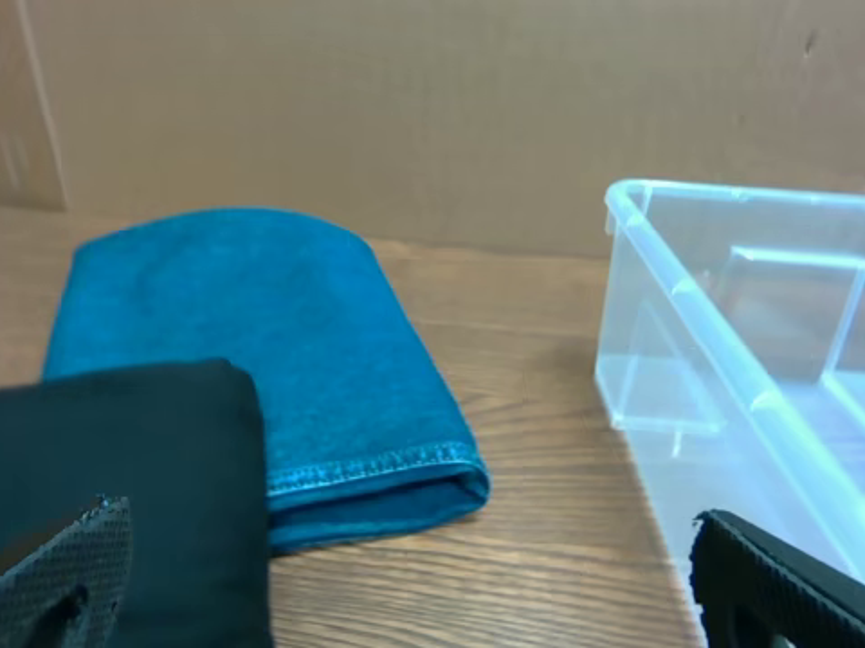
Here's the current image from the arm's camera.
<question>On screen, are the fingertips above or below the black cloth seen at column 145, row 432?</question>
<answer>below</answer>
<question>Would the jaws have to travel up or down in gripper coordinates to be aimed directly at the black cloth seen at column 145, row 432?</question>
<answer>down</answer>
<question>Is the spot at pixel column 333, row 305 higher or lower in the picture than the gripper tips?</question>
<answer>higher</answer>
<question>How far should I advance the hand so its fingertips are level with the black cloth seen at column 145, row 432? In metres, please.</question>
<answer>0.123 metres</answer>
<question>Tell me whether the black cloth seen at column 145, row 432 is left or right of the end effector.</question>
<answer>left</answer>
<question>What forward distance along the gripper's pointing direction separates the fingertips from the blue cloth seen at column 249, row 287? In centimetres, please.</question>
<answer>29.8 centimetres</answer>
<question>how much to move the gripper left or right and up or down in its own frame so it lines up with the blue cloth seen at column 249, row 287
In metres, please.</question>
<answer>0.109 metres left, 0.079 metres down</answer>
